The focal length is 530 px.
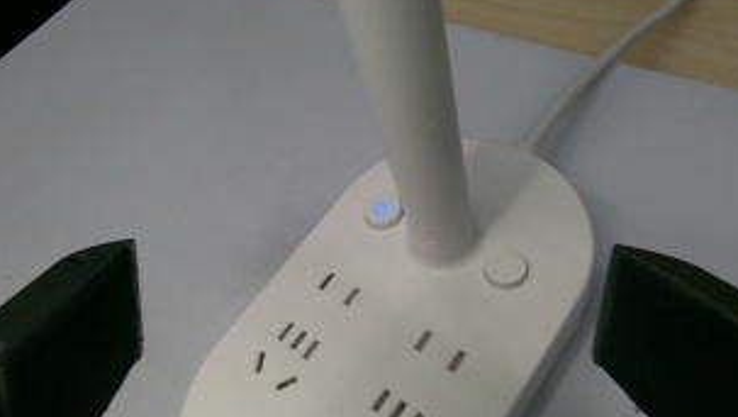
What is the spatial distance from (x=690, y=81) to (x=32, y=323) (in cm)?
27.2

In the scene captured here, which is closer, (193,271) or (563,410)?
(563,410)

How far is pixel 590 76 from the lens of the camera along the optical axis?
0.847 feet

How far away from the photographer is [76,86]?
0.38 m

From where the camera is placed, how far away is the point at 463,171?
6.44 inches

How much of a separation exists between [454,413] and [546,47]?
20.0cm

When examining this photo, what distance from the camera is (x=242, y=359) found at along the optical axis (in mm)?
187

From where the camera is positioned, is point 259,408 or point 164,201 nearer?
point 259,408

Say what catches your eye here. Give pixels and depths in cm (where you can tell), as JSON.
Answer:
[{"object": "round white button", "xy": [505, 269], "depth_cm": 18.2}, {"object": "small blue-lit button", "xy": [383, 213], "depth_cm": 20.7}, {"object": "white cord", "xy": [622, 45]}]

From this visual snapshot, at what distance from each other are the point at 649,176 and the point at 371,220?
0.380 feet

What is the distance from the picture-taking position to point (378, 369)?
173 mm

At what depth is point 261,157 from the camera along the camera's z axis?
288 millimetres

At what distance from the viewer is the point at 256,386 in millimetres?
179

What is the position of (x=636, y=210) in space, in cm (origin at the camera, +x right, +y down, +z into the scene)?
(10.5, 0.1, 22.1)

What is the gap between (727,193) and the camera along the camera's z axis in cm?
21.6

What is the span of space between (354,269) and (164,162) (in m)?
0.17

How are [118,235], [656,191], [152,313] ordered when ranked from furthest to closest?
[118,235]
[152,313]
[656,191]

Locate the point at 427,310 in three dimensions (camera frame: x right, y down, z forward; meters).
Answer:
(0.019, 0.035, 0.182)
